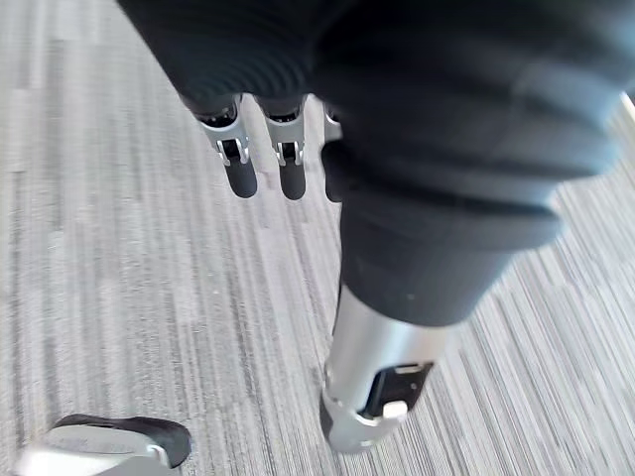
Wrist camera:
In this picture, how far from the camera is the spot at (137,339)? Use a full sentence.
The range from the camera to the spot at (137,339) is 20 inches.

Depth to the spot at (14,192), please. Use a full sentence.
The spot at (14,192) appears at a camera distance of 20 inches.

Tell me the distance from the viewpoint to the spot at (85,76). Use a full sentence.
The spot at (85,76) appears at a camera distance of 24 inches.

